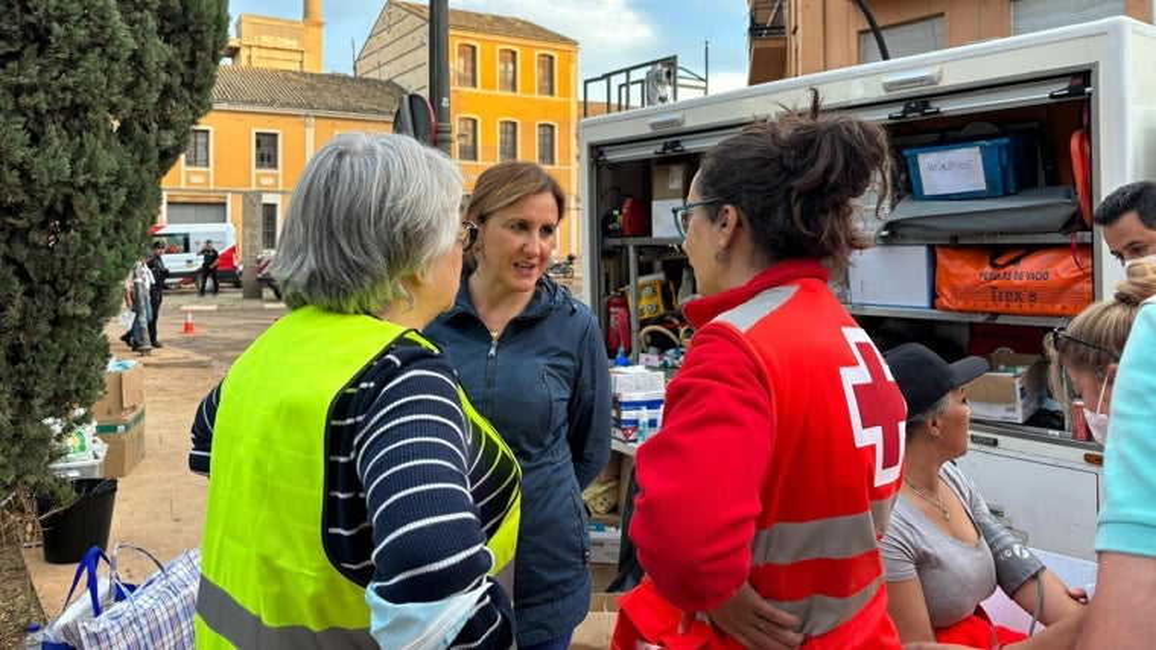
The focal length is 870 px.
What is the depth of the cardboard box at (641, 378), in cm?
494.5
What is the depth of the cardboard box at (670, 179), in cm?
593.4
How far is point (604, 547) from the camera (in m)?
4.898
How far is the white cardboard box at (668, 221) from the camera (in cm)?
597.7
